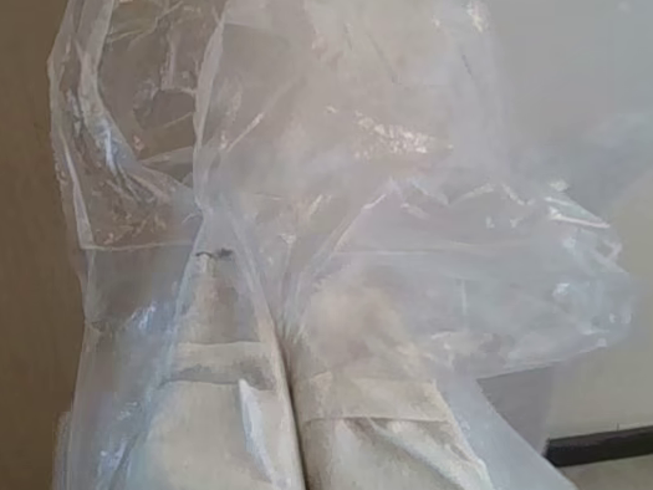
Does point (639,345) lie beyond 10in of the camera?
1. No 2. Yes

2

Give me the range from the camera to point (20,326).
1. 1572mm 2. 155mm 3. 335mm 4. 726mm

3

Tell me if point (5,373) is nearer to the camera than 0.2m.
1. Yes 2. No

2

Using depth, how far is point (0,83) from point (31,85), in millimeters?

10mm

